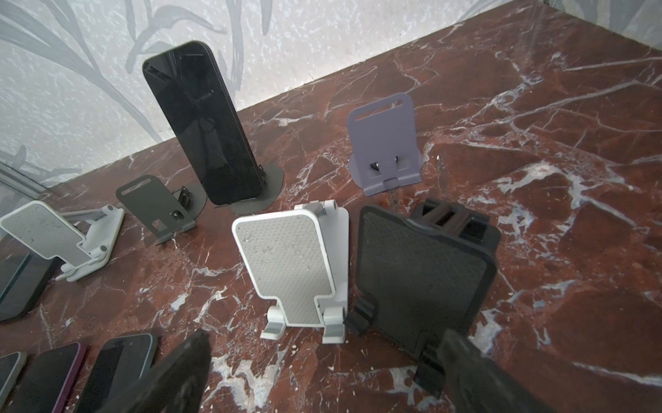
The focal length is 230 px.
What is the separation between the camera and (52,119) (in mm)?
507

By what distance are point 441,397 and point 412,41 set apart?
0.53m

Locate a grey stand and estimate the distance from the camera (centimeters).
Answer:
(272, 182), 32.2 centimeters

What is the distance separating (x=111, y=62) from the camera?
1.457 ft

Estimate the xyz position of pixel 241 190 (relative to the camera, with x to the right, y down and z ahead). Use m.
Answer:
(-0.092, -0.019, 0.267)

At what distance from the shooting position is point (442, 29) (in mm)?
409

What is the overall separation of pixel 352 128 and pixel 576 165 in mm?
201

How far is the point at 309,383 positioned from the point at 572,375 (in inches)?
6.56

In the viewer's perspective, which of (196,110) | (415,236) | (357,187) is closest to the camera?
(415,236)

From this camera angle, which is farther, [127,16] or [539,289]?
[127,16]

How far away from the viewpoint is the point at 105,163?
0.60 meters

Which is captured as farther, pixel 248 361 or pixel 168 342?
pixel 168 342

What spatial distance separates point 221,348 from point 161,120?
520 millimetres

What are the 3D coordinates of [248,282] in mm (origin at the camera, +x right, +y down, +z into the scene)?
(-78, 73, 247)

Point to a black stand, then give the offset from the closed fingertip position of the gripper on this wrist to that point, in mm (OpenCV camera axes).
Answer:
[422,272], offset (54, -19, 28)

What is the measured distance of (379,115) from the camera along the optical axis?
20.3cm

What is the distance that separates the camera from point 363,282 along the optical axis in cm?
15.8

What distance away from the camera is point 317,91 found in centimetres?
42.8

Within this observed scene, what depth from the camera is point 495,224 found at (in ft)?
0.66
